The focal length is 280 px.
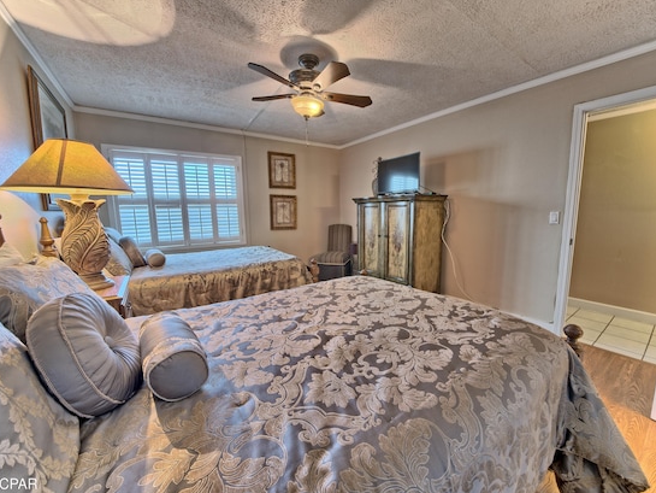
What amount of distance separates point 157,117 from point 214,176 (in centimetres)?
97

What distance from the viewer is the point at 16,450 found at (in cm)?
49

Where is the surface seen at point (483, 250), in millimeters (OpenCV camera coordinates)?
(1773, 43, 3191)

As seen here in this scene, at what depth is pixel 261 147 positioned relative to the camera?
4562 mm

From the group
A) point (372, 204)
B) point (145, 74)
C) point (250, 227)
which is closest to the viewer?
point (145, 74)

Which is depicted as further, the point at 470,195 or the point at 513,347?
the point at 470,195

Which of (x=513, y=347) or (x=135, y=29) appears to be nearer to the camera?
(x=513, y=347)

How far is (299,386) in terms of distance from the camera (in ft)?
2.92

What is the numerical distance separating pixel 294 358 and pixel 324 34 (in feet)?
6.88

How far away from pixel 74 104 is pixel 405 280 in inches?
168

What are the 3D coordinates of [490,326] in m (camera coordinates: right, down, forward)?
(0.72, 0.35, 1.24)

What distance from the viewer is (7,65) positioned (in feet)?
5.86

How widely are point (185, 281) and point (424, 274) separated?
256cm

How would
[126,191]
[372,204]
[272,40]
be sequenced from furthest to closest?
[372,204] > [272,40] > [126,191]

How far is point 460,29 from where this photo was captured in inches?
75.4

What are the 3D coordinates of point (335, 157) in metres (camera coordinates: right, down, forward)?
(0.14, -1.64, 5.28)

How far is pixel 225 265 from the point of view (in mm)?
2825

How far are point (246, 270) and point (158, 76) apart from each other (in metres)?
1.91

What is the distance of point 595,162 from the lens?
3363 mm

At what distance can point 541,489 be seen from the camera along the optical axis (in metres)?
1.29

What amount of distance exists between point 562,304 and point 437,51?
2.44 meters

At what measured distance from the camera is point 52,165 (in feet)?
4.91

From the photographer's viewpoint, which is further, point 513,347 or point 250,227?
point 250,227
